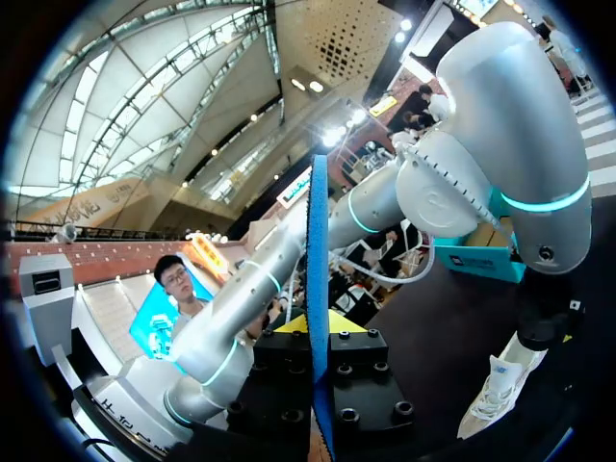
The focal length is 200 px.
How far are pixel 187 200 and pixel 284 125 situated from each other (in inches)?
159.15

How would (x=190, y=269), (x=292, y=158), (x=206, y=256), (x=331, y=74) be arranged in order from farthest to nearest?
(x=292, y=158), (x=331, y=74), (x=206, y=256), (x=190, y=269)

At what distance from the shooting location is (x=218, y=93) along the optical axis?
12.408ft

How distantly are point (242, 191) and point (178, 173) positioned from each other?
254.1 centimetres

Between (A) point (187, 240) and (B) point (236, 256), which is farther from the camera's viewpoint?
(B) point (236, 256)

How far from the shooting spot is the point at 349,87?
5.08 m

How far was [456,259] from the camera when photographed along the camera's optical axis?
597 mm

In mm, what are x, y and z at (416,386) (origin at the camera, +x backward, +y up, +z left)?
(-411, -423, -267)

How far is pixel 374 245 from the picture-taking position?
106.14 inches

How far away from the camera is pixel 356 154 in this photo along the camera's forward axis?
5987mm

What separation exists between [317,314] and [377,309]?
1650 mm

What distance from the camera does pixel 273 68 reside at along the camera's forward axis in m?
4.24

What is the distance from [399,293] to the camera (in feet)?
2.94

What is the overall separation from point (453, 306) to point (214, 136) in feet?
20.88

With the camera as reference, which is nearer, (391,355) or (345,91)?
(391,355)

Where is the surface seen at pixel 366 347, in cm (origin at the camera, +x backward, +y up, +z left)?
(-7.2, -4.5, -1.8)

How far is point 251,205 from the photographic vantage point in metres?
7.13
